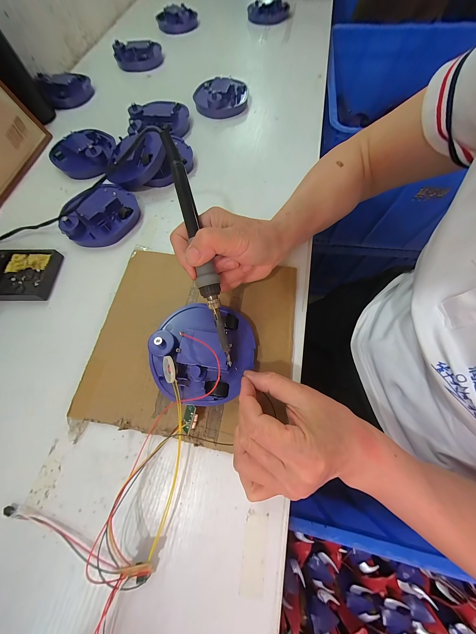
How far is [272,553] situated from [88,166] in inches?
21.78

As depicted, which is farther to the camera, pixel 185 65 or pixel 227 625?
pixel 185 65

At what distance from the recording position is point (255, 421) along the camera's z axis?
0.156 meters

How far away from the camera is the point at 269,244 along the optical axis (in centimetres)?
19.7

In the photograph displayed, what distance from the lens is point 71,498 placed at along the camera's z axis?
7.77 inches

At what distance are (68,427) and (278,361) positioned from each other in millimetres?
232

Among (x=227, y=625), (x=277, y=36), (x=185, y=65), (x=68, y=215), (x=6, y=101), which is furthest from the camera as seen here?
(x=185, y=65)

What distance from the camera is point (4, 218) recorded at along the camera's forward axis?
33.6cm

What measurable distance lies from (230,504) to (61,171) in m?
0.537

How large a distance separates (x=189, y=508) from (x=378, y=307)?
350 millimetres

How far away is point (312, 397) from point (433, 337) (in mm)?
145

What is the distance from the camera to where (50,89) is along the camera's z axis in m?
0.417

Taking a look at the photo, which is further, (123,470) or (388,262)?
(388,262)

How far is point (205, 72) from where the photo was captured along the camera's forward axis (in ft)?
2.340

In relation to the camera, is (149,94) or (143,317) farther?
(149,94)

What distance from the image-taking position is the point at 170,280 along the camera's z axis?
27.1cm

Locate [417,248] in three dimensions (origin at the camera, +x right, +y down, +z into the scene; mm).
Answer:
(598, -229, 690)

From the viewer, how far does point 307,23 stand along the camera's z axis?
23.58 inches

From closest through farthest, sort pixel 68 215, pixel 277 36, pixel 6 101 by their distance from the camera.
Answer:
pixel 68 215 < pixel 6 101 < pixel 277 36

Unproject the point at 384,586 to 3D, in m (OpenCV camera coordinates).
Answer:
(0.270, 0.497, 0.383)

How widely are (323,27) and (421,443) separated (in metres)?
1.082

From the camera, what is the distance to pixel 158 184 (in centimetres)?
33.8

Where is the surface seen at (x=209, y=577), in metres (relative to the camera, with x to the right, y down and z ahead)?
(-0.024, 0.222, 0.177)
